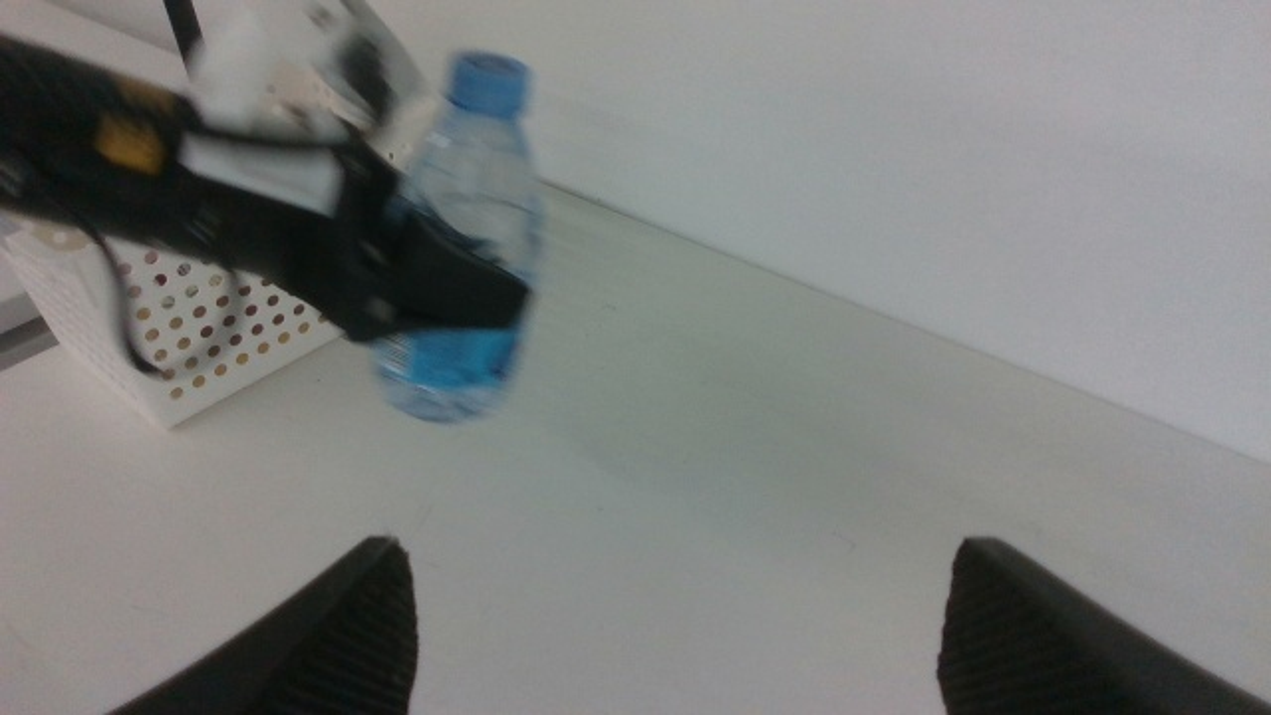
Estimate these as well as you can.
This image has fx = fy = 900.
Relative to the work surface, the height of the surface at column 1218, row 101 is 207mm.
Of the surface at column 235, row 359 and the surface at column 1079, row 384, the surface at column 235, row 359 is higher.
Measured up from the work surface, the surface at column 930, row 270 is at 51mm.
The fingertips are 302mm off the work surface.
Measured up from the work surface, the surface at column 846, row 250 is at 43mm.
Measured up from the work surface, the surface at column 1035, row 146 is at 158mm.
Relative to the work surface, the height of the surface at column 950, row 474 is 0mm.
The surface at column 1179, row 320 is 74mm above the work surface.
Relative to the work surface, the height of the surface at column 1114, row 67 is 213mm.
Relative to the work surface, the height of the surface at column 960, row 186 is 119mm.
